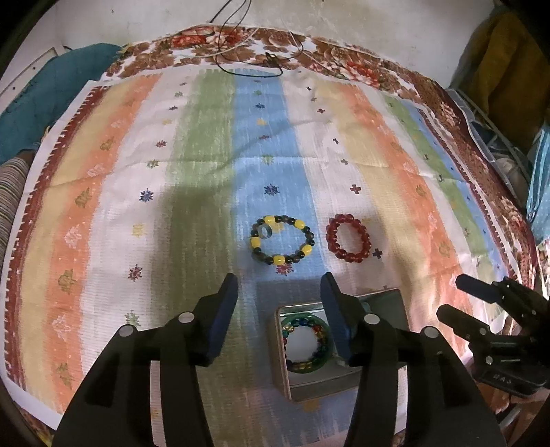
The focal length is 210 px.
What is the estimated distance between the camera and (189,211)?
0.868 feet

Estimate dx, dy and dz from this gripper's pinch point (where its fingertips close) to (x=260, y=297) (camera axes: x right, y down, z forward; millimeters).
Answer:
(-21, 47, 103)

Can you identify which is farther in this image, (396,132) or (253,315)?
(396,132)

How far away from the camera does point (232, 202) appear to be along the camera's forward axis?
28.6 cm

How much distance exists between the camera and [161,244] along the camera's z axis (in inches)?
9.24

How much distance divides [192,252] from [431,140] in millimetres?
775

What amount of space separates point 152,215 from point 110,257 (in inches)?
3.31

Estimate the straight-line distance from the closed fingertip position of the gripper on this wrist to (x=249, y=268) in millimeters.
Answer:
123

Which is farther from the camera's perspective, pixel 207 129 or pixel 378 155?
pixel 378 155

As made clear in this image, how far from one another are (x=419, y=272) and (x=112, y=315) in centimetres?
44.4

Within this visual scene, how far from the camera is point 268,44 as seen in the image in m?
0.574

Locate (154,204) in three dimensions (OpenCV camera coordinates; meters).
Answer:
(-0.173, -0.032, 0.257)

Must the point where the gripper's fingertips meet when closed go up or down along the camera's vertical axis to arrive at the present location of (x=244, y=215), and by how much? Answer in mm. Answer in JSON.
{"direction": "up", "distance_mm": 50}

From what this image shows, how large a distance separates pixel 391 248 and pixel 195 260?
0.281m

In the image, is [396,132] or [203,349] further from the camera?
[396,132]

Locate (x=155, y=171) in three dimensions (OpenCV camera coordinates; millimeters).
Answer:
(-193, -87, 282)

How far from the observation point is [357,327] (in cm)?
7.6

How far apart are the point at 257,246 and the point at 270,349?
125 millimetres

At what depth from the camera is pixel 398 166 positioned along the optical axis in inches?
15.78

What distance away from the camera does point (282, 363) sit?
151 millimetres

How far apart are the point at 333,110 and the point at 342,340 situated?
0.511 meters

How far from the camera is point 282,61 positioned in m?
0.547

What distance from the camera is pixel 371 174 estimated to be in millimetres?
364

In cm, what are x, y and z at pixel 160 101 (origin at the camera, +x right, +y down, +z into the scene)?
(-26.8, -28.4, 36.3)

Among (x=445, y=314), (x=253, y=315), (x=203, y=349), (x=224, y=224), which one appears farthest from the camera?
(x=224, y=224)

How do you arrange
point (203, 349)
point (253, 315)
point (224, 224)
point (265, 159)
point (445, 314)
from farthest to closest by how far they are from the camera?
1. point (265, 159)
2. point (224, 224)
3. point (253, 315)
4. point (445, 314)
5. point (203, 349)

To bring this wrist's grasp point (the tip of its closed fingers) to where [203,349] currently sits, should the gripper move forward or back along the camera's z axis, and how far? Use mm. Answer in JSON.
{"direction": "back", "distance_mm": 66}
